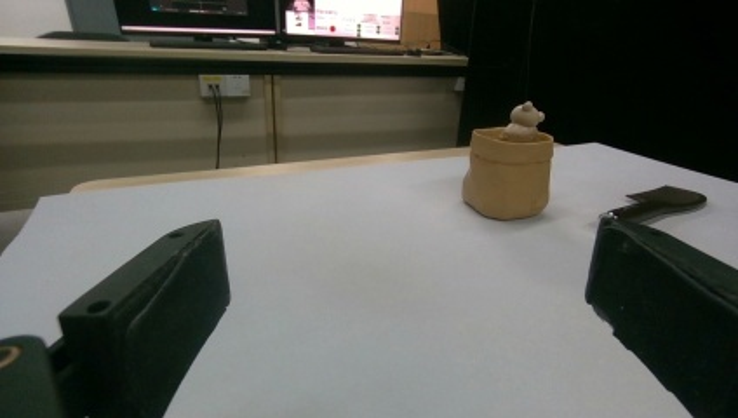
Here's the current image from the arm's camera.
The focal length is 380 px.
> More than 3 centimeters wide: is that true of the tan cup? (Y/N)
Y
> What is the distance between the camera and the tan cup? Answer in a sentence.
The depth of the tan cup is 34.7 centimeters.
